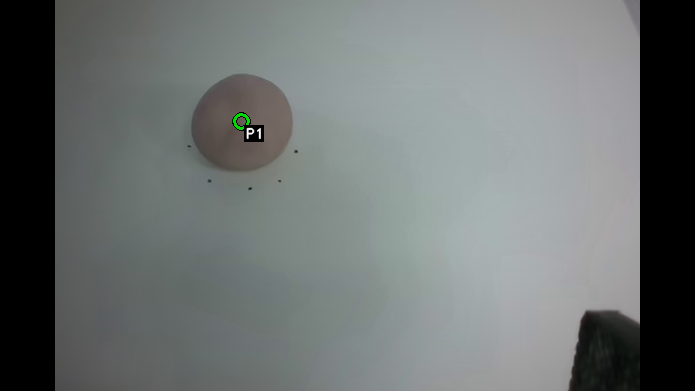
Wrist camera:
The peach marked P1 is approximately 2.5 inches in width.
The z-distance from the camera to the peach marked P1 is 18.5 inches.
